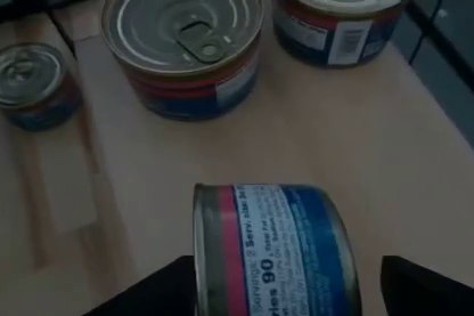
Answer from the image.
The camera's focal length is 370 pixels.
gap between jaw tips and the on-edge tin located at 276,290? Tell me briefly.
1.3 centimetres, roughly.

